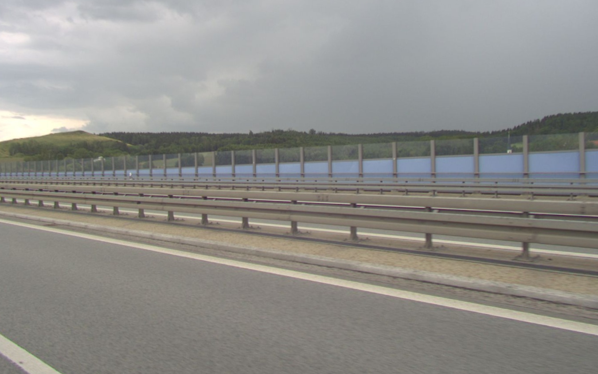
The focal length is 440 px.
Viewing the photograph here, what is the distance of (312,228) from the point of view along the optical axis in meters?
10.1

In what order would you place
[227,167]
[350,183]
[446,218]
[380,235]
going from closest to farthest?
1. [446,218]
2. [380,235]
3. [350,183]
4. [227,167]

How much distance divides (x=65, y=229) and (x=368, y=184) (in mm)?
15047

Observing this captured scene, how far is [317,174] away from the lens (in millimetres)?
26405

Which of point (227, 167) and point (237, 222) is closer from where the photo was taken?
point (237, 222)

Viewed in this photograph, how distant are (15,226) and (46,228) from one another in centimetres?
157

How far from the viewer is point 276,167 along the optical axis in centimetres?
2813

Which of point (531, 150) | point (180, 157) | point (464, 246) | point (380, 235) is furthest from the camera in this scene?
point (180, 157)

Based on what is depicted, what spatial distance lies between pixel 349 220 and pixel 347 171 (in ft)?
58.3

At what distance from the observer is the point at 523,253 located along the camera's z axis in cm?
640

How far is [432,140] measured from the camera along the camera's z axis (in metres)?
22.1

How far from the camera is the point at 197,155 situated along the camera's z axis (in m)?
33.0

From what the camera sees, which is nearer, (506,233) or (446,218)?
(506,233)

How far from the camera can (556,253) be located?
6.55 metres

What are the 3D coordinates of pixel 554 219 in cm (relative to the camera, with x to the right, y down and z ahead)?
(318, 39, 581)

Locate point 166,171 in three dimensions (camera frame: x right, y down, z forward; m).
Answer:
(-10.79, -1.18, 35.21)

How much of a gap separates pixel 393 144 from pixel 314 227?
1415 cm

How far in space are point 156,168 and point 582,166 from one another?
28.9 metres

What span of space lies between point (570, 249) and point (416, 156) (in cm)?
1568

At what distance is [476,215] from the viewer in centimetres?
633

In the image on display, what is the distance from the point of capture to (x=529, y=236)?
5.94 m

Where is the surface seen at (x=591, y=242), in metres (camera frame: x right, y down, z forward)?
(3.44, 0.63, 5.52)

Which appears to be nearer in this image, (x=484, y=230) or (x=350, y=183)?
(x=484, y=230)
